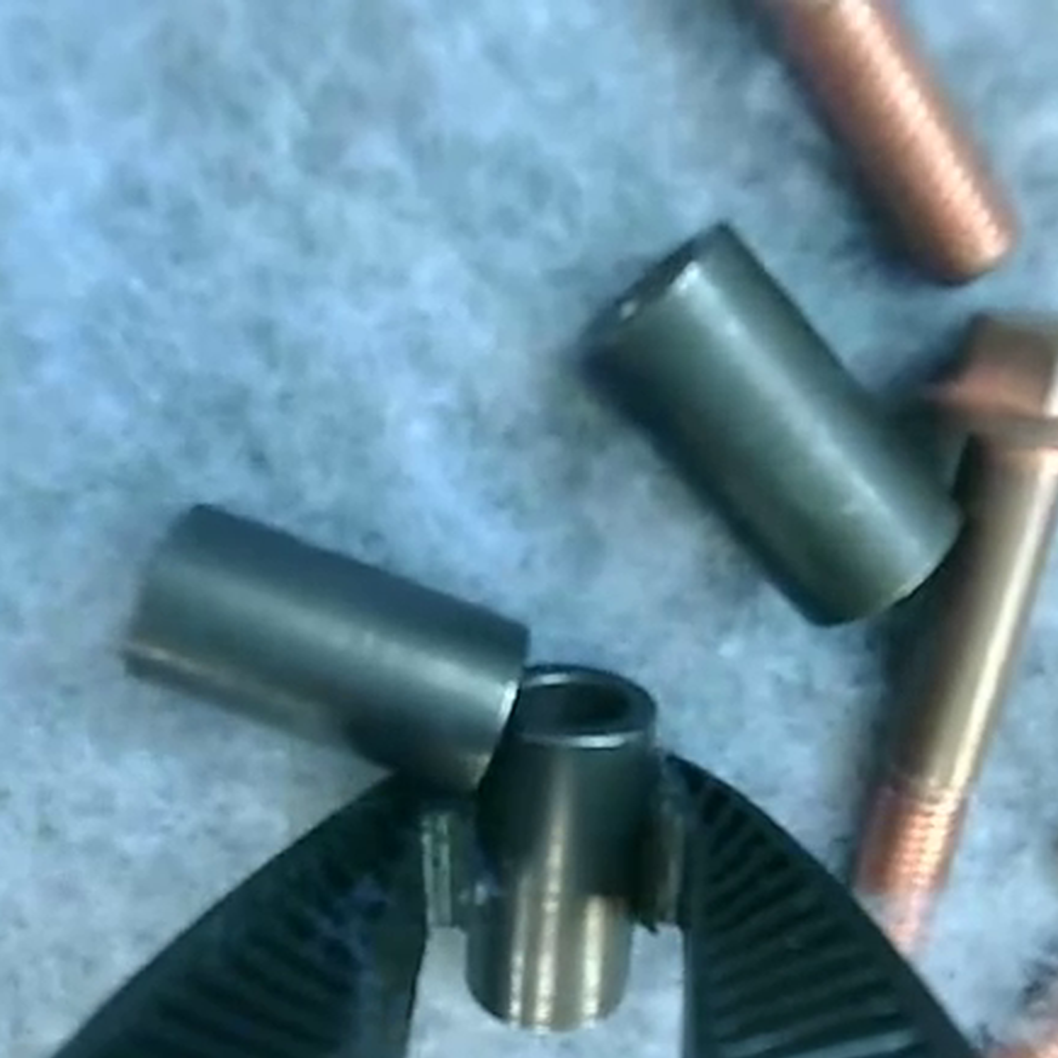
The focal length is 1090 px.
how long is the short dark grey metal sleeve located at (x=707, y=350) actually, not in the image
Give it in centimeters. 3.5cm
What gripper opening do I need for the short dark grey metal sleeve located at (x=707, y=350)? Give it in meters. 0.015m
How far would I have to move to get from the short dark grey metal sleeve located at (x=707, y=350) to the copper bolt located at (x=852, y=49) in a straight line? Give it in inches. 0.9in
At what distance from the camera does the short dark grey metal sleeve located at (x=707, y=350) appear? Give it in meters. 0.087m
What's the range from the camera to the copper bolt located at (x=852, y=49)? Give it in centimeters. 8.1cm
